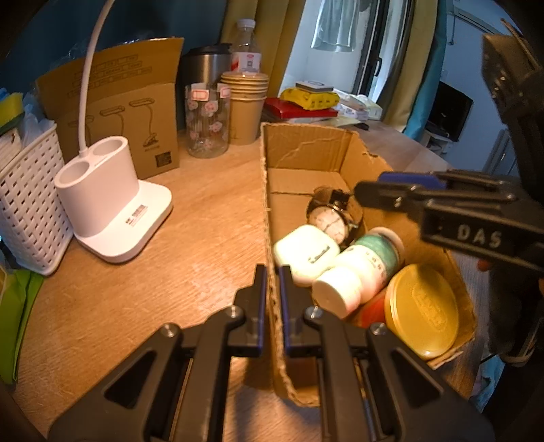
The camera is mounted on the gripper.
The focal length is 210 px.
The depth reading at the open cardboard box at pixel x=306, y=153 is 10.3 inches.
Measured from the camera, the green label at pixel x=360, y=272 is 4.9 inches away.
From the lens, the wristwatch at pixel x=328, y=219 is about 6.7 inches away.
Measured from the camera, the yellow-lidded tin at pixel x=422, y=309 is 3.1 inches away.
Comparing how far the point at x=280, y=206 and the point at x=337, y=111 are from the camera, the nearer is the point at x=280, y=206.
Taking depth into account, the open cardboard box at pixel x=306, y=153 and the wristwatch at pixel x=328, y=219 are 5.0 inches apart.
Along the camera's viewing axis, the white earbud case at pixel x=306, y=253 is 6.0 inches out.
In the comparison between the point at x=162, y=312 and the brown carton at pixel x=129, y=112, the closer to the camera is the point at x=162, y=312.
